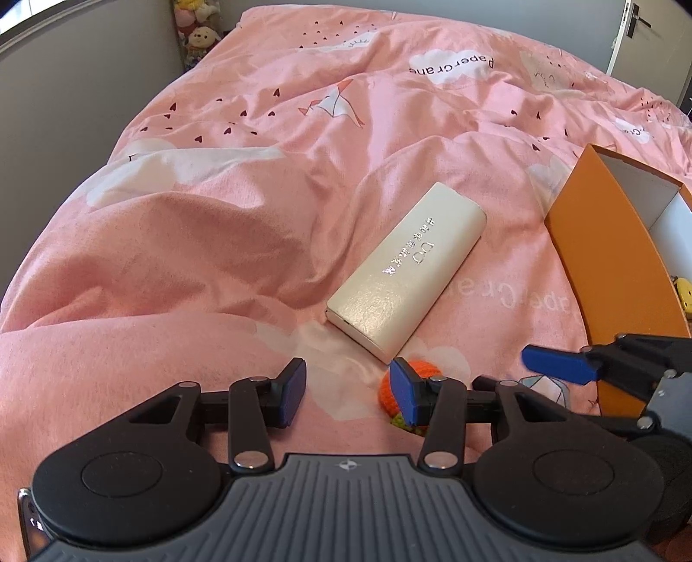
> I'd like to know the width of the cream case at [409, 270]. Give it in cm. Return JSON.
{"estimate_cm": 6.0}
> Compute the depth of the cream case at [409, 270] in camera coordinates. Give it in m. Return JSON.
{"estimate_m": 0.232}
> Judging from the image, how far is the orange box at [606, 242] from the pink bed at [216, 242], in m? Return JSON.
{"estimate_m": 0.311}
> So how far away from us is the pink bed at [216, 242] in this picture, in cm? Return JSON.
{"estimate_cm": 19.7}
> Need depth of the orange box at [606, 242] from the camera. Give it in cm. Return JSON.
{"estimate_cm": 21.3}
